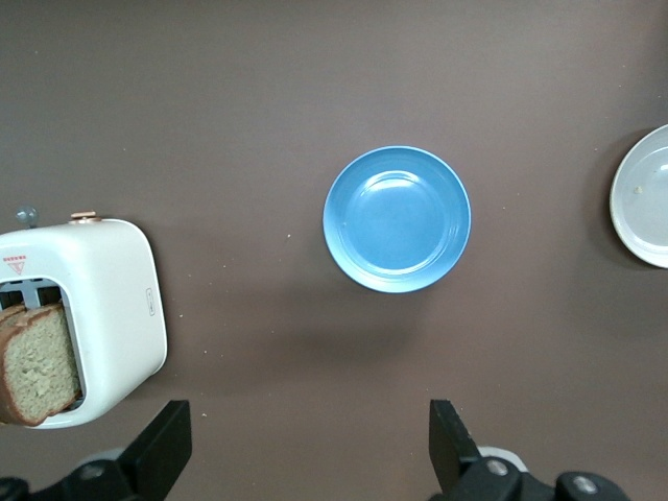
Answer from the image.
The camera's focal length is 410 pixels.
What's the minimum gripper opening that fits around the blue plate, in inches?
7.7
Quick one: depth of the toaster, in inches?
17.3
